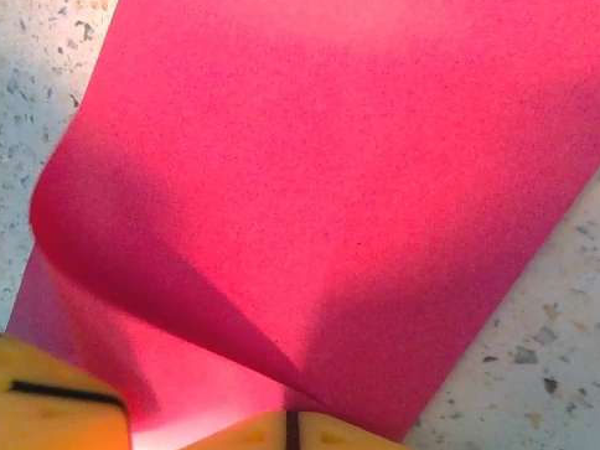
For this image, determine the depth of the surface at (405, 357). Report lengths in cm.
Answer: 8.3
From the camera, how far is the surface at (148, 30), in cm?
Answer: 10.1
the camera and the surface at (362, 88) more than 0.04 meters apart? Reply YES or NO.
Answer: YES
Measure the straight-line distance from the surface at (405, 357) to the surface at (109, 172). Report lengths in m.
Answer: 0.073
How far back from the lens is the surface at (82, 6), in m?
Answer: 0.109
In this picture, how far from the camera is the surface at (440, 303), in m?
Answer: 0.080
